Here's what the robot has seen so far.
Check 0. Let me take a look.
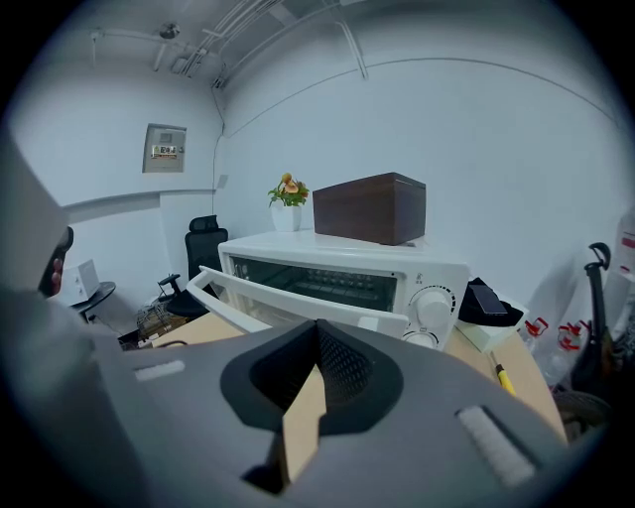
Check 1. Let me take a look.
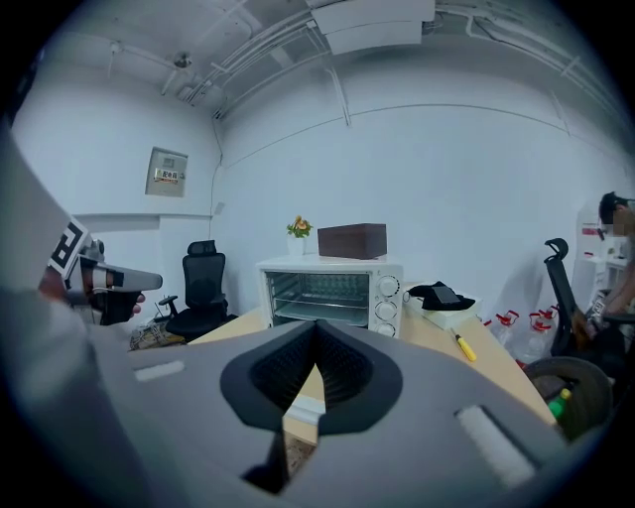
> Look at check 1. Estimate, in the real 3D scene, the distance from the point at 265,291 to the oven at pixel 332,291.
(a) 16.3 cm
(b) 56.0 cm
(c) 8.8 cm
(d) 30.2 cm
d
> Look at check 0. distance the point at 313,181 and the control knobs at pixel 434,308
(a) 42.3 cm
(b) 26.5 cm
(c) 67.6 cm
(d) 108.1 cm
d
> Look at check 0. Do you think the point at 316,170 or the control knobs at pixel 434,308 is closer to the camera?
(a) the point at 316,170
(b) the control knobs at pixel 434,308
b
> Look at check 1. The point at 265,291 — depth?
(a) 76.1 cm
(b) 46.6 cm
b
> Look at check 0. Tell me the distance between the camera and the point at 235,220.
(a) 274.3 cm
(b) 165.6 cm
b
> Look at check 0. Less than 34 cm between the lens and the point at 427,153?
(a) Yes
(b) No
b
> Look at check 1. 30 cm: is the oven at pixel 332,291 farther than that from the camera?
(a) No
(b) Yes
b
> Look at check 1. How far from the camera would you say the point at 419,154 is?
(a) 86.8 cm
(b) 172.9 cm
a
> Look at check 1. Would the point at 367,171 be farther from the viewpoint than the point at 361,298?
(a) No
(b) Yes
b
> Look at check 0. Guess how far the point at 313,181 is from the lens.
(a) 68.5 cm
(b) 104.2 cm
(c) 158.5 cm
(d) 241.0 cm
b
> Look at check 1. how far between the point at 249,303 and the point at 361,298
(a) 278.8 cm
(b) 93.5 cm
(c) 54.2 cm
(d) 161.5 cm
d
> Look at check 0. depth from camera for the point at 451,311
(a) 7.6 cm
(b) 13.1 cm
b
